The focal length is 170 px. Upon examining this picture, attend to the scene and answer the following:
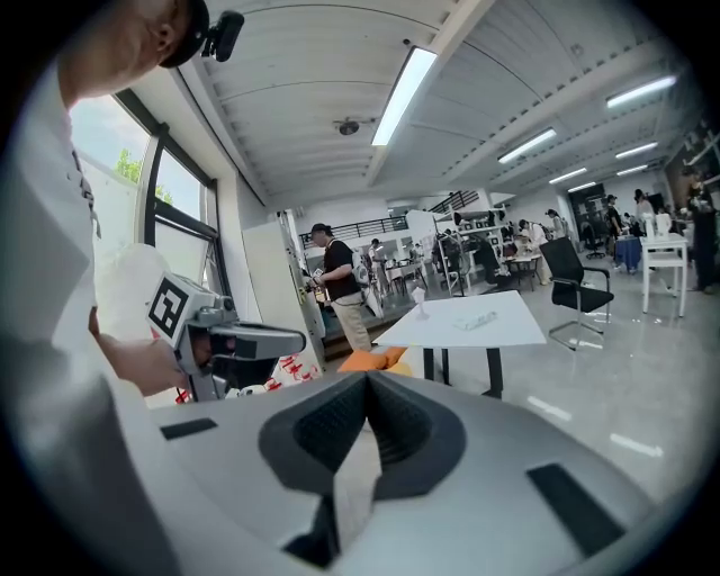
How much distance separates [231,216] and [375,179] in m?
2.646

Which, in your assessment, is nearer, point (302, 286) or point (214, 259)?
point (214, 259)

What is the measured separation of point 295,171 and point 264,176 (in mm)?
476

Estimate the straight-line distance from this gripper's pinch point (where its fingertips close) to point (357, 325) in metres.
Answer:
1.893

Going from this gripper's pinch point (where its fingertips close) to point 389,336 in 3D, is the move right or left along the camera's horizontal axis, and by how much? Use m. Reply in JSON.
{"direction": "right", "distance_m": 0.136}

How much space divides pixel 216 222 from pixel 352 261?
1580 mm

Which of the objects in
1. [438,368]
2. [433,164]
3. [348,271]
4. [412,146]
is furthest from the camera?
[433,164]

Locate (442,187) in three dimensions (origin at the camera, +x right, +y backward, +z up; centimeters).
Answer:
(182.5, -346.1, 232.5)

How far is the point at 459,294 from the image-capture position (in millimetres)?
3510

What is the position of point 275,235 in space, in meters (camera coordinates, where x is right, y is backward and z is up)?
(-0.928, -1.594, 0.521)

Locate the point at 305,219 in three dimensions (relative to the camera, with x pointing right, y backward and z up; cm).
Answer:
(-192.7, -512.1, 214.4)

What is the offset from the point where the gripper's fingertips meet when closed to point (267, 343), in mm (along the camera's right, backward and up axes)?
(-102, -63, -11)

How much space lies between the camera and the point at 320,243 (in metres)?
1.984

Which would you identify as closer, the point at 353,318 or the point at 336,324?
the point at 353,318

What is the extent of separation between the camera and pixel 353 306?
6.306ft

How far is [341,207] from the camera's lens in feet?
17.172

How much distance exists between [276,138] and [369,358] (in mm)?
2668

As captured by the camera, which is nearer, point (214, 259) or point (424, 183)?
point (214, 259)

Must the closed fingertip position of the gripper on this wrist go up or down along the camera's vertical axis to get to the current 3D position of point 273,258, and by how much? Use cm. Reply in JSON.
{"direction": "up", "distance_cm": 33.8}

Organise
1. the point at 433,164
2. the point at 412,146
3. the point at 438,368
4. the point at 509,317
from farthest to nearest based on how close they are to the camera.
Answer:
the point at 433,164 → the point at 412,146 → the point at 438,368 → the point at 509,317

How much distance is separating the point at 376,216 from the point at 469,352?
4975mm

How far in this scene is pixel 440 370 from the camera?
1297 millimetres

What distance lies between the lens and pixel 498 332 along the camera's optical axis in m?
0.563

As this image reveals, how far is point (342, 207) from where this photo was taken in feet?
17.187

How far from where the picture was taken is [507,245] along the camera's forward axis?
11.050 ft

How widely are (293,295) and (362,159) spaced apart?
2.405 meters

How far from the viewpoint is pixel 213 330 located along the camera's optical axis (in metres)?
0.149
